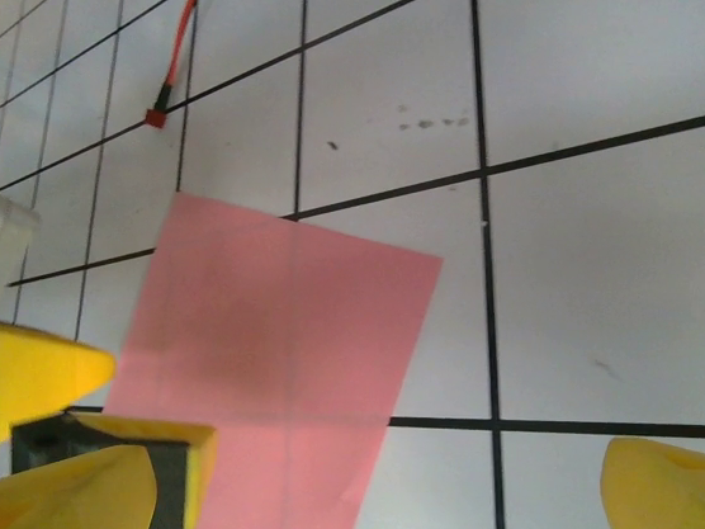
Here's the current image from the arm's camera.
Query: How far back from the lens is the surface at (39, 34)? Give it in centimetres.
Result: 51.5
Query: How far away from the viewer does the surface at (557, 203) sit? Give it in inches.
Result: 7.3
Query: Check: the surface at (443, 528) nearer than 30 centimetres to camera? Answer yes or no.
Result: Yes.
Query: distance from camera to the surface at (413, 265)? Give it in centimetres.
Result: 21.5
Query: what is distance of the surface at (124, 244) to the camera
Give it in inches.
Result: 13.6
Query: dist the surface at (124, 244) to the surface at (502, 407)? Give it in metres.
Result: 0.275
